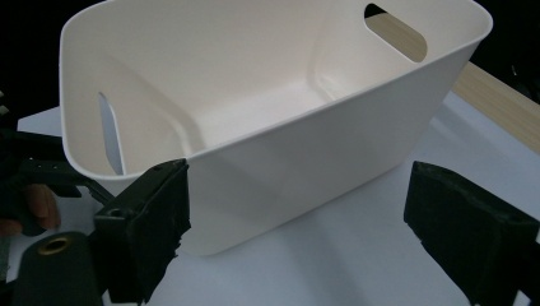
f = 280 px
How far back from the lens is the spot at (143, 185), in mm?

~76 millimetres.

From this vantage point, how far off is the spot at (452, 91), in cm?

~37.5 centimetres.

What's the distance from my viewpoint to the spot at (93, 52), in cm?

~21.8 centimetres.

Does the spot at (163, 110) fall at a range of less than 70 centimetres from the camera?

Yep.

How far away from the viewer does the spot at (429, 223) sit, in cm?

~8.5 centimetres.

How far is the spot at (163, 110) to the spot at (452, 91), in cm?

~37.5 centimetres.

